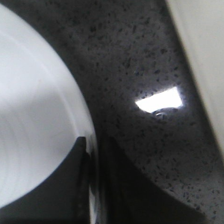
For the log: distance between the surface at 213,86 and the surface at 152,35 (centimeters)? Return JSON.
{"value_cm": 4.0}

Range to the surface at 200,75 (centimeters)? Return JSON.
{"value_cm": 12.0}

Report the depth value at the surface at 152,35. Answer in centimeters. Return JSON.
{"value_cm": 11.8}

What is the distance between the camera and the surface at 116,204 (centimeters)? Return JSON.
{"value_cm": 7.7}

